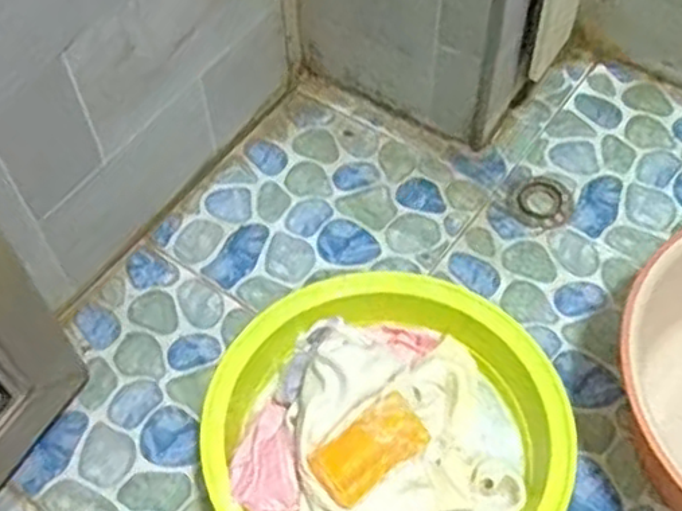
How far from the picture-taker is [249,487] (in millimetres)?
675

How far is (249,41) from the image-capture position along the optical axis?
3.141 ft

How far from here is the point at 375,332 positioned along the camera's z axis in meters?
0.81

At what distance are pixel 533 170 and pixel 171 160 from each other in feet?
1.42

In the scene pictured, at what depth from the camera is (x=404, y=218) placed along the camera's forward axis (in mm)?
963

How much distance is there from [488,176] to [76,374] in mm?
530

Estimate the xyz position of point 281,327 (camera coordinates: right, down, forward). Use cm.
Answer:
(-5.7, 6.9, 76.4)

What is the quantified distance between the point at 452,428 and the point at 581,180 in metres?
0.39

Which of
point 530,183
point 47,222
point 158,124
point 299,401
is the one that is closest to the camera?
point 299,401

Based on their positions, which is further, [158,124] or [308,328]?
[158,124]

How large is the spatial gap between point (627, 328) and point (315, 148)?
0.45m

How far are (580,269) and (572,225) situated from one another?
0.07m

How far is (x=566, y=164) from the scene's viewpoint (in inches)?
39.96

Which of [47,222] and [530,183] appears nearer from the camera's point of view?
[47,222]

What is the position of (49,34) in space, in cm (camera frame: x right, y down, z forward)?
(-24.8, -18.6, 69.1)

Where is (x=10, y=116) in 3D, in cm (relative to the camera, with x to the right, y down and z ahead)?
(-28.5, -11.9, 69.5)

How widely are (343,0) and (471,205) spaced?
0.28 m

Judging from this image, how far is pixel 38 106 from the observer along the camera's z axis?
2.343 ft

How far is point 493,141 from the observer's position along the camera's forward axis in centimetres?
102.7

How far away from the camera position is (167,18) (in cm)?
81.9

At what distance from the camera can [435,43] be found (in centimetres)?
95.5

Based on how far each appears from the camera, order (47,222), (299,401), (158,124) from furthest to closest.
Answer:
(158,124) > (47,222) > (299,401)

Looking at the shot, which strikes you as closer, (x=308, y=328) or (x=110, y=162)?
(x=308, y=328)
